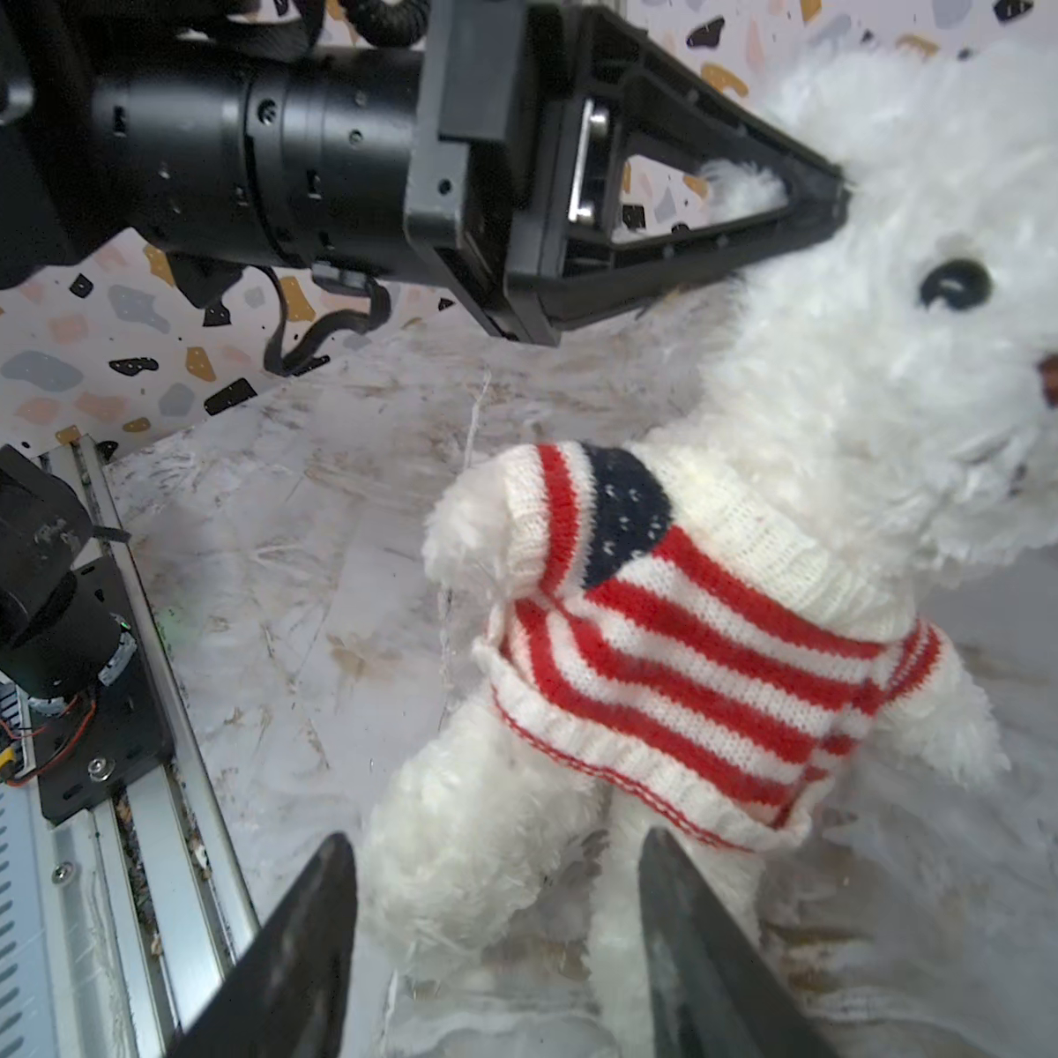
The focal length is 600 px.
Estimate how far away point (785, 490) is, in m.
0.160
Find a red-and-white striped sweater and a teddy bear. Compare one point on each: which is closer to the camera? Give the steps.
Red-and-white striped sweater: at (696, 659), depth ≈ 16.9 cm
Teddy bear: at (937, 365), depth ≈ 13.6 cm
Compare the depths: 13.6 < 16.9
Closer: teddy bear
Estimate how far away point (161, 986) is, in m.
0.281
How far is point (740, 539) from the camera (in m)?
0.163
